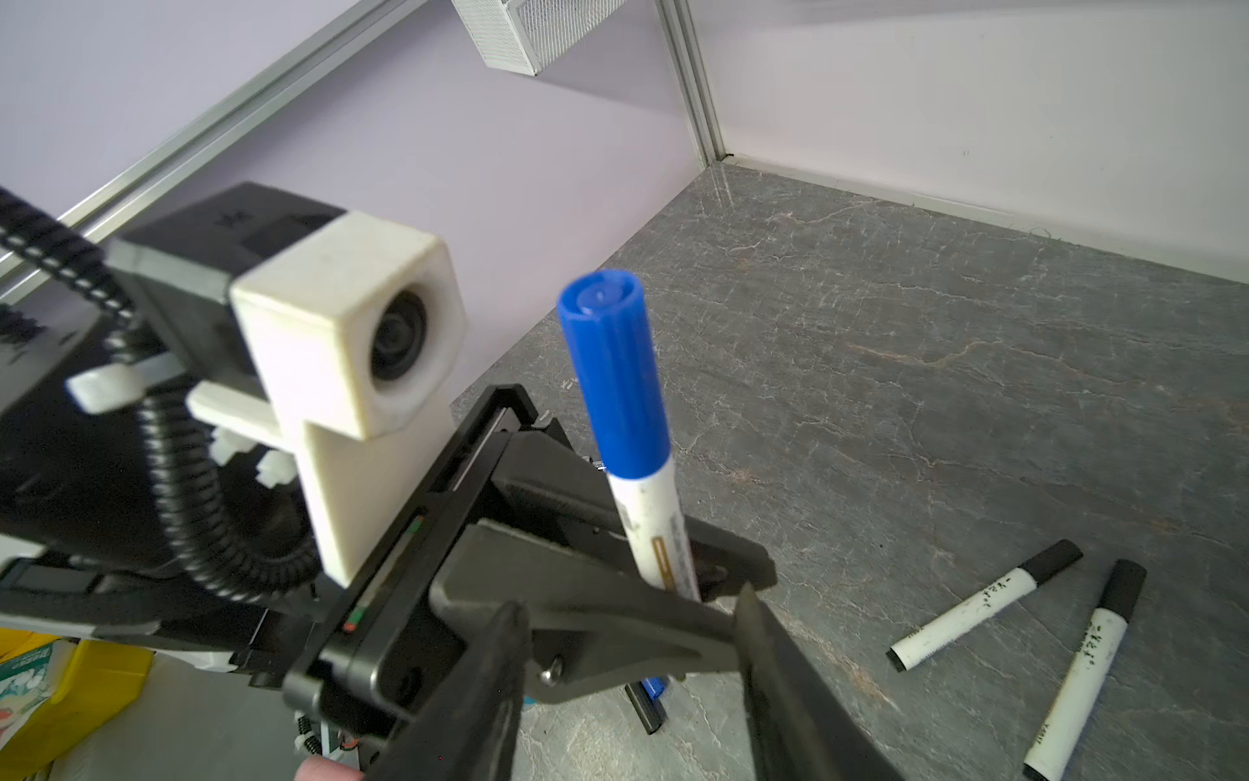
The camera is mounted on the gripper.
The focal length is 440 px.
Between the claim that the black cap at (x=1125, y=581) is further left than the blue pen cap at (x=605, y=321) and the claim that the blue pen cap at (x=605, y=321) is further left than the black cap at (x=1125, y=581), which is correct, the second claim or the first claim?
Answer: the second claim
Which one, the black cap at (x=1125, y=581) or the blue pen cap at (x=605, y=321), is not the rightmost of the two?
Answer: the blue pen cap
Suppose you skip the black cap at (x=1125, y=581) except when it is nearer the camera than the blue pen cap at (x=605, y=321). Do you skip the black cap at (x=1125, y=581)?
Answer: yes
